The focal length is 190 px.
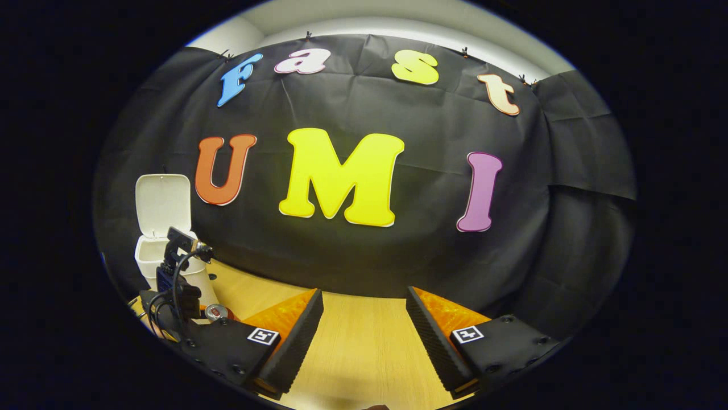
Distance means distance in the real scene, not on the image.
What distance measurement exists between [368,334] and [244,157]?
84.8cm

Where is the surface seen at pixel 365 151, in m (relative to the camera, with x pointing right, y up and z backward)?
(-0.008, 0.230, -0.577)

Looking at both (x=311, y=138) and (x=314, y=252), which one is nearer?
(x=311, y=138)

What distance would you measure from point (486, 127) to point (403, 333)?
3.117 ft

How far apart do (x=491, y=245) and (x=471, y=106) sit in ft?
2.277

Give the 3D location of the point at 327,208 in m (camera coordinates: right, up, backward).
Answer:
(-0.137, 0.012, -0.602)

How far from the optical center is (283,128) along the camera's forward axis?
54.5 centimetres

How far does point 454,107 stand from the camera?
56.3cm

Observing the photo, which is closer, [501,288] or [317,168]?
[317,168]

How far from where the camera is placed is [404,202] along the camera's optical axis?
60.8 cm

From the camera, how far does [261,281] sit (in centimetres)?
66.4

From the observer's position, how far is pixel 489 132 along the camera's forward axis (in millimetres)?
555

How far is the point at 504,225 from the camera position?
2.027ft

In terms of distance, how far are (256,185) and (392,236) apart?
539 millimetres

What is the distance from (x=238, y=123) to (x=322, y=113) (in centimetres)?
37.6

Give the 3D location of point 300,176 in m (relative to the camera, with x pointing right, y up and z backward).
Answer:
(-0.229, 0.136, -0.576)

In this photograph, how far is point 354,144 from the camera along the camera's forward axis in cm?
57.7

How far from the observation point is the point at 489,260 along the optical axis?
65.4 cm

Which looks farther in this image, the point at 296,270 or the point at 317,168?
the point at 296,270

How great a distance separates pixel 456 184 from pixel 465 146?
178 millimetres

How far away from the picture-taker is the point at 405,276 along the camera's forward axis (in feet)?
2.219
